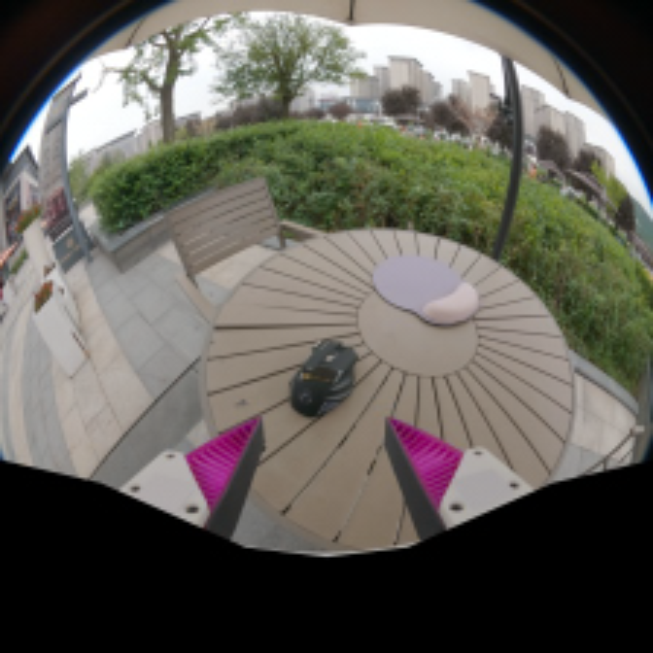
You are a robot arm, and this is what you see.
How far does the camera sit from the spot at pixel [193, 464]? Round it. 9 cm
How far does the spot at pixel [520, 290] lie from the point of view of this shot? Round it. 54 cm
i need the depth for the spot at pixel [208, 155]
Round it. 261 cm
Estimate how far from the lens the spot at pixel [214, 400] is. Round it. 36 cm
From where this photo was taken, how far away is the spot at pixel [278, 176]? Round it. 213 cm
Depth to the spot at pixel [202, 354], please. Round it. 43 cm
